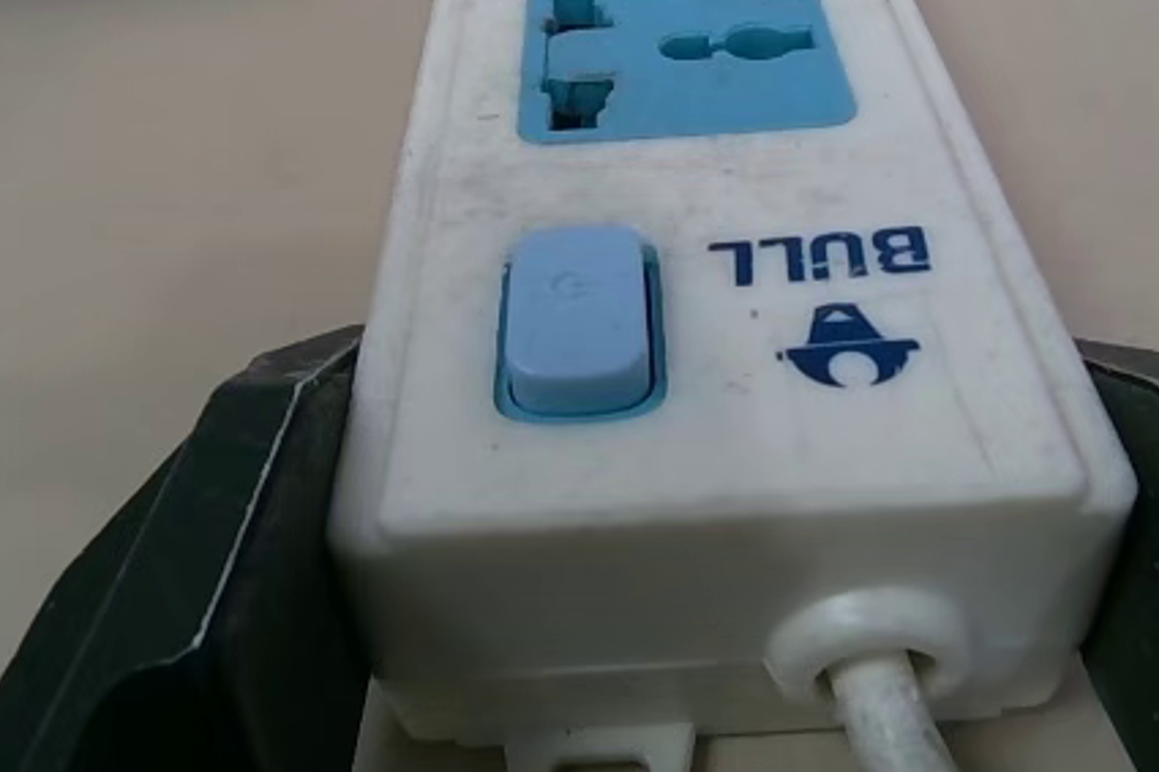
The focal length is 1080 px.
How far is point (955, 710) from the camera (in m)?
0.09
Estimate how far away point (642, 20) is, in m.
0.12
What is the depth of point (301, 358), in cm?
8.3
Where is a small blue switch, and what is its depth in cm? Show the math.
Location: (579, 347)
Edges: (503, 320), (650, 320)
Span in pixels = 650 - 503 = 147 px
Real span ~ 1.1 cm
Depth = focal length * real span / span in pixels = 1080 * 1.1 / 147 = 8.1 cm
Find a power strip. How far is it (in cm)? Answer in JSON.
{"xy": [729, 416], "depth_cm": 7.6}
